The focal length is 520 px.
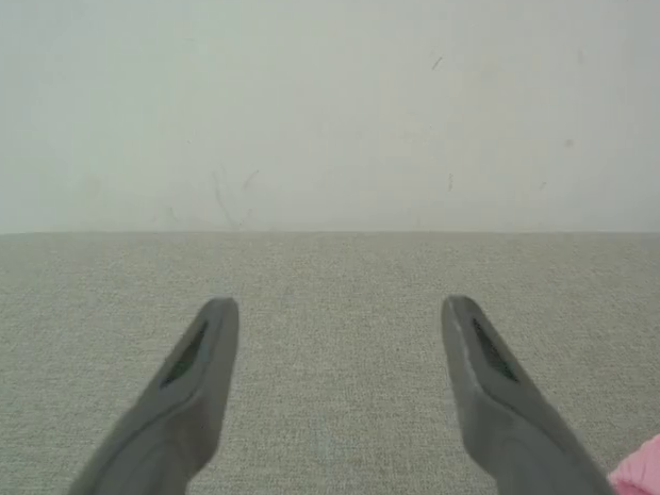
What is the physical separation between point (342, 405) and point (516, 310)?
0.461 feet

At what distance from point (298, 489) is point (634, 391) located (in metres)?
0.181

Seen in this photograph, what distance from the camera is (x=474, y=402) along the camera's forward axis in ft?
0.267

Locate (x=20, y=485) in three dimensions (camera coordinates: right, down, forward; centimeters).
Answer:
(-13.7, 10.6, 23.0)

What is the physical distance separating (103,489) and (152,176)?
581mm

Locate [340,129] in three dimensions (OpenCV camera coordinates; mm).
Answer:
(12, -127, 570)

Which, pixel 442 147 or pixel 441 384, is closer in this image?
pixel 441 384

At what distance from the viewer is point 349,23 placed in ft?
1.702

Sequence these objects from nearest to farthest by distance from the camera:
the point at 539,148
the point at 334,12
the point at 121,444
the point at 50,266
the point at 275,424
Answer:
the point at 121,444
the point at 275,424
the point at 50,266
the point at 334,12
the point at 539,148

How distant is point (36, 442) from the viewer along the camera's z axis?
25.1 centimetres

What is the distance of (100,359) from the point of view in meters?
0.305

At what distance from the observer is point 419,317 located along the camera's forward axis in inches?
12.87

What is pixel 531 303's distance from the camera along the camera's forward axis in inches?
13.31

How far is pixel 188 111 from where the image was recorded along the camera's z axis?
571mm

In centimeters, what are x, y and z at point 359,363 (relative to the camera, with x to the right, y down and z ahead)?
(1.7, 6.5, 28.8)

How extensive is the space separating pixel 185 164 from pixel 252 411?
40.1 cm

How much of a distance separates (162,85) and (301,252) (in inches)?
10.57

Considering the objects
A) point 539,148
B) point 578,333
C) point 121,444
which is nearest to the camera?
point 121,444

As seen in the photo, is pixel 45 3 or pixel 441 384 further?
pixel 45 3

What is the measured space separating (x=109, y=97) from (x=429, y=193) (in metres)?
0.361

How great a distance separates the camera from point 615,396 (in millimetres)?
259

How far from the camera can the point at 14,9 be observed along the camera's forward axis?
0.530m

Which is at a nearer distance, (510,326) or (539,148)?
(510,326)
